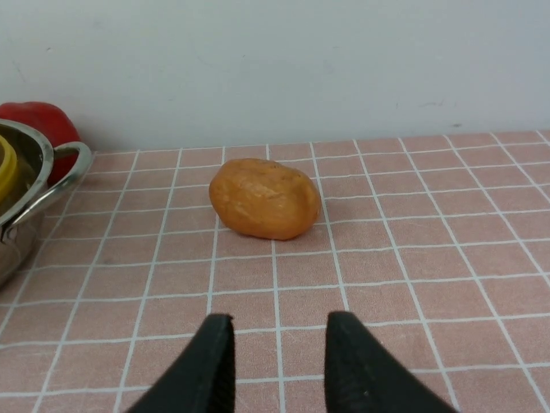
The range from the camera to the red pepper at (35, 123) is 498 mm.
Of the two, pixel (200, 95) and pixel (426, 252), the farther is pixel (200, 95).
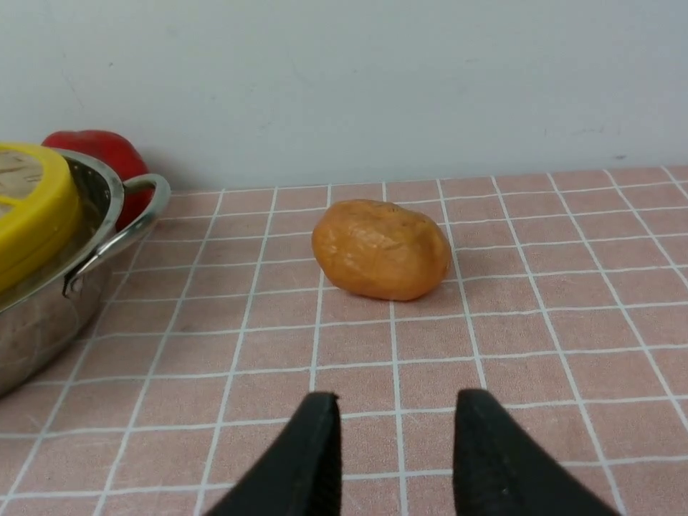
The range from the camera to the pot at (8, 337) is 355 mm.
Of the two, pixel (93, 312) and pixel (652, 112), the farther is pixel (652, 112).
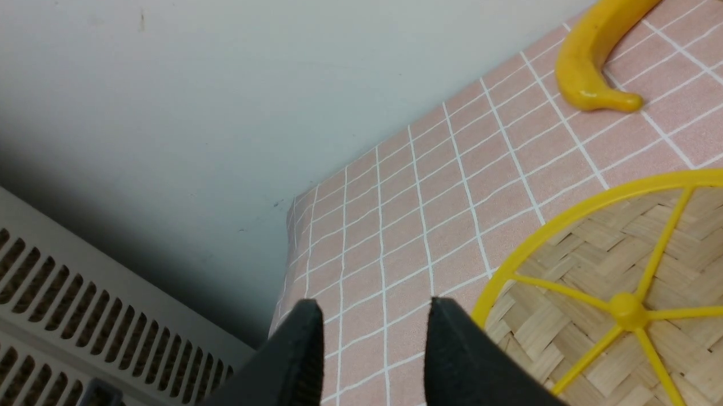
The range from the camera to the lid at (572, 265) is 306 mm.
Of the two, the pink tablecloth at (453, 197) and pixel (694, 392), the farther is the pink tablecloth at (453, 197).
